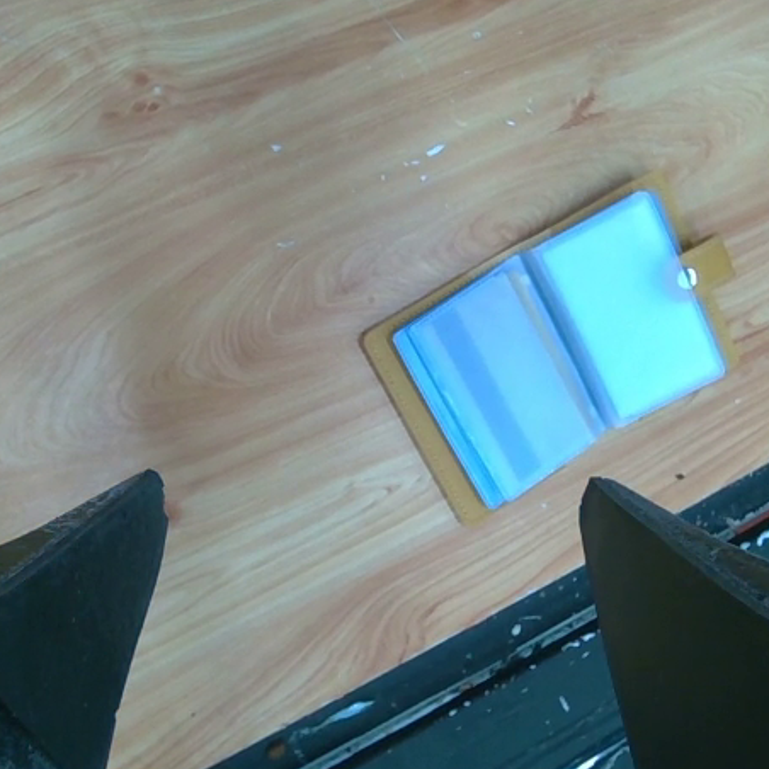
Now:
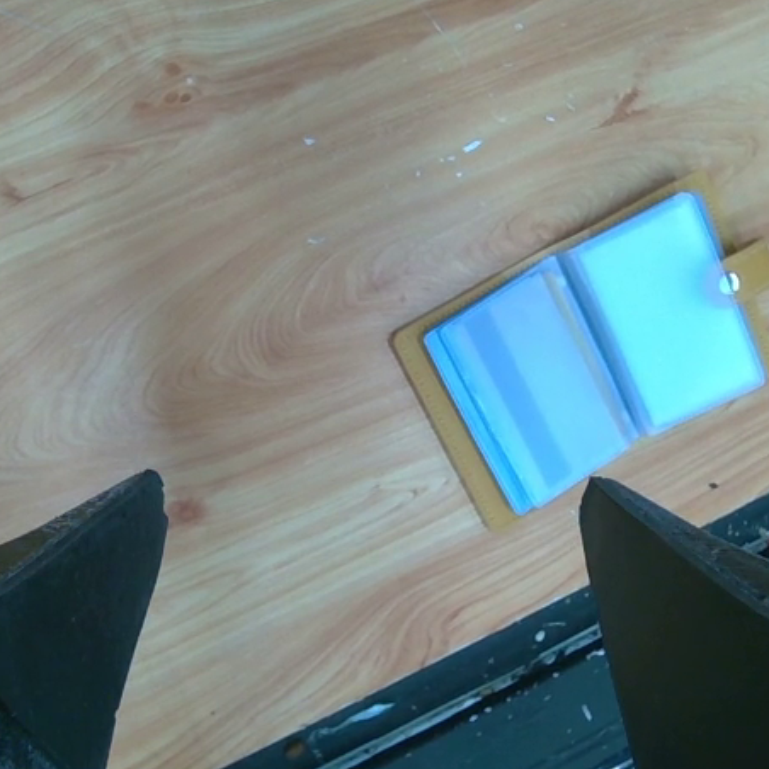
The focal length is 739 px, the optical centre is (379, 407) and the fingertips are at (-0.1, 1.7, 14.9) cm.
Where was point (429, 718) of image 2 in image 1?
[409, 715]
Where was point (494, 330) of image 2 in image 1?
[461, 329]
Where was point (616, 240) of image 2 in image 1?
[577, 239]
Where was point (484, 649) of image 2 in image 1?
[460, 644]
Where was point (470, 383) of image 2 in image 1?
[440, 381]
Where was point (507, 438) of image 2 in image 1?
[478, 434]
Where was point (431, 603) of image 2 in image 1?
[407, 599]
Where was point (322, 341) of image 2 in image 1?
[293, 342]
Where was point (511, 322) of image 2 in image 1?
[477, 320]
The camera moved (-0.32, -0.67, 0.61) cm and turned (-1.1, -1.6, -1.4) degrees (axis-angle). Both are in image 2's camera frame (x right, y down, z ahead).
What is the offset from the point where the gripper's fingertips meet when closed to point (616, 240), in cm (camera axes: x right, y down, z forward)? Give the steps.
Same point in image 1: (577, 239)
Lens distortion: small
Without the rotation = (577, 239) rotated by (1.1, 1.6, 1.4) degrees = (605, 228)
Shift in y = 228 − 240 = -12 px
Pixels from centre = 228 − 407 = -179 px
Depth = (focal length × move down − pixels from centre × move ahead) / shift = (739 × (-0.67) − (-179) × 0.61) / (-12) = (-495.13 − (-109.19)) / (-12) = -385.94 / (-12) = 32.2 cm
Right of the camera = (x − centre x) × depth / focal length = (616 − 379) × 32.2 / 739 = 10.3 cm
Down from the camera = (y − centre y) × depth / focal length = (240 − 407) × 32.2 / 739 = -7.3 cm
From the fingertips = (right, down, depth) − fingertips = (10.3, -7.3, 32.2) − (-0.1, 1.7, 14.9) = (10.4, -9.0, 17.3) cm
Between the fingers? no
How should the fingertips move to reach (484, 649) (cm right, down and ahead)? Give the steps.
Same point in image 1: (460, 644)
Lens distortion: small
Without the rotation = (460, 644) rotated by (1.1, 1.6, 1.4) degrees = (475, 631)
Shift in y = 631 − 649 = -18 px
Pixels from centre = 631 − 407 = 224 px
Depth = (focal length × move down − pixels from centre × move ahead) / shift = (739 × (-0.67) − 224 × 0.61) / (-18) = (-495.13 − 136.64) / (-18) = -631.77 / (-18) = 35.1 cm
Right of the camera = (x − centre x) × depth / focal length = (484 − 379) × 35.1 / 739 = 5.0 cm
Down from the camera = (y − centre y) × depth / focal length = (649 − 407) × 35.1 / 739 = 11.5 cm
From the fingertips = (right, down, depth) − fingertips = (5.0, 11.5, 35.1) − (-0.1, 1.7, 14.9) = (5.1, 9.8, 20.2) cm
Between the fingers? no
